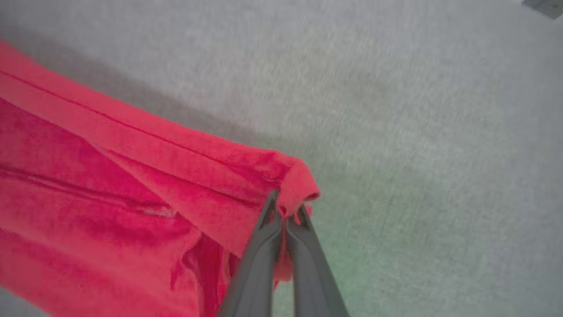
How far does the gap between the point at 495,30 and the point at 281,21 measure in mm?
179

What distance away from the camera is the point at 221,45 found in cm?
15.6

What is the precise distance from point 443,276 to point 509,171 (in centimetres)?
8.8

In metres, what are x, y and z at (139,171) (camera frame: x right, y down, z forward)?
(-0.083, 0.007, 0.127)

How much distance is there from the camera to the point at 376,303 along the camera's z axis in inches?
5.24

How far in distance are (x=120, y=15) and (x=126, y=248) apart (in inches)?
6.75

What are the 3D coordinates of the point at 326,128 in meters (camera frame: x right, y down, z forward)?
(0.031, -0.020, 0.147)

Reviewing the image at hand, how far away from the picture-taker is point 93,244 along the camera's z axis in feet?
0.419

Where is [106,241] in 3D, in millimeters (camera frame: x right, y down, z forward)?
(-105, 50, 128)

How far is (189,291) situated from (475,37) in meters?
0.274

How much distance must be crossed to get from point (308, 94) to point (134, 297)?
0.552 ft

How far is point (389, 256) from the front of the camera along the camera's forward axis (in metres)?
0.136

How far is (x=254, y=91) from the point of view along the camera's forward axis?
0.150 meters

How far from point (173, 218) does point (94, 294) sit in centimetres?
6.8

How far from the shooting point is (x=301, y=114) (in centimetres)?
14.8

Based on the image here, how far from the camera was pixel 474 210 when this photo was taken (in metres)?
0.140

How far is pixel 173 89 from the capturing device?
0.494 ft

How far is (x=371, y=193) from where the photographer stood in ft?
0.461
